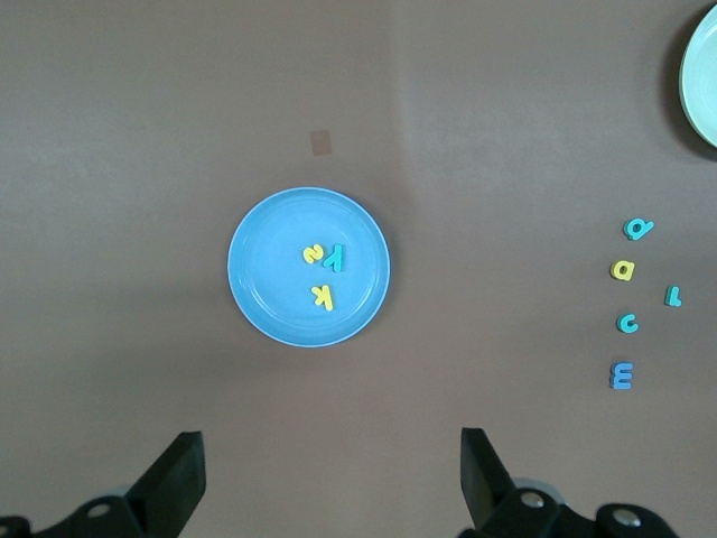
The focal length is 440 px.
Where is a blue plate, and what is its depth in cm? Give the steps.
Pixel: (277, 288)
Edge pixels: (227, 267), (389, 267)
Size in pixels = 389 - 227 = 162 px
Real size: about 19.7 cm
Distance from the camera = focal length * real size / size in pixels = 440 * 19.7 / 162 = 53.5 cm
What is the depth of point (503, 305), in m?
0.567
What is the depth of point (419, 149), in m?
0.535
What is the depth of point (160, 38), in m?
0.511
